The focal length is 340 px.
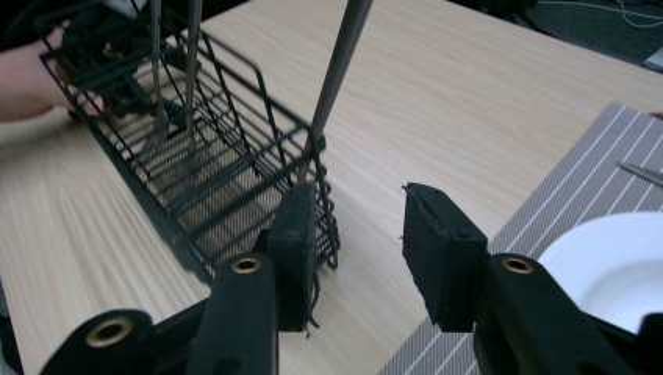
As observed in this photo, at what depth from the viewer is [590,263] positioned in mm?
208

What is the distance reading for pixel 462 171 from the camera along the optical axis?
0.983ft

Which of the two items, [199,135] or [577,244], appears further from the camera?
[199,135]

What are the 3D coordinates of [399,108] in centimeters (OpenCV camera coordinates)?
(7.2, -8.3, 35.7)

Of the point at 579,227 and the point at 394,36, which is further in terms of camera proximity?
the point at 394,36

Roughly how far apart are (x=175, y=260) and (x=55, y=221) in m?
0.137

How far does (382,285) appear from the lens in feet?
0.798

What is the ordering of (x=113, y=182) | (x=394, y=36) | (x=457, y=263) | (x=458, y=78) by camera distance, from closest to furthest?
(x=457, y=263) < (x=113, y=182) < (x=458, y=78) < (x=394, y=36)

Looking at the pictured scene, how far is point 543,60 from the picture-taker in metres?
0.388

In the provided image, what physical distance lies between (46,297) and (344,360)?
0.234m

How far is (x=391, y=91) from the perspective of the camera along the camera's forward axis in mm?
375

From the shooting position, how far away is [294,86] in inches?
15.52

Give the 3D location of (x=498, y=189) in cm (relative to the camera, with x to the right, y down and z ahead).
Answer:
(14.0, 0.2, 28.4)

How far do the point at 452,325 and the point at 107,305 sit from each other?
0.880 ft

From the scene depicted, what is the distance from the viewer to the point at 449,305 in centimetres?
7.4

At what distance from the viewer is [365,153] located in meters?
0.321

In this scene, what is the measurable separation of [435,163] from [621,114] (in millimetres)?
191

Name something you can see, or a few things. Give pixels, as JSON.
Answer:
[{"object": "utensil handle", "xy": [336, 71]}]
